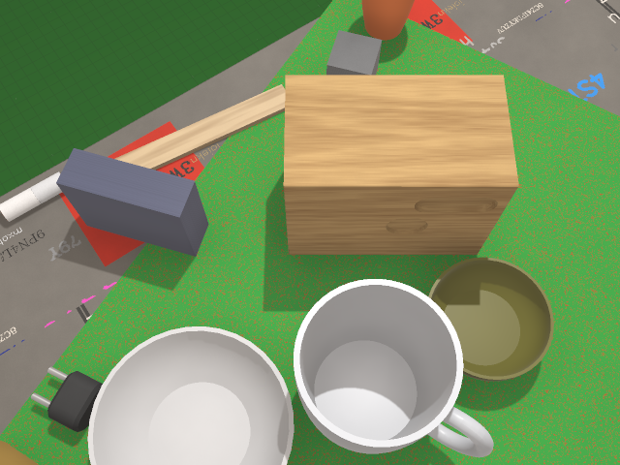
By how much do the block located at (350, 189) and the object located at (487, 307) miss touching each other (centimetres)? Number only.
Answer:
1.4
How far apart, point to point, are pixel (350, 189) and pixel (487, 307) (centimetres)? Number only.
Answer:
14.6
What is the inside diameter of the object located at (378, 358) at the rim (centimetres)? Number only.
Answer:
8.5
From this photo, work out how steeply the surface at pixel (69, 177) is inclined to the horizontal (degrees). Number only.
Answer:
0
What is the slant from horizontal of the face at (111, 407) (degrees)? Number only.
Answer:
60
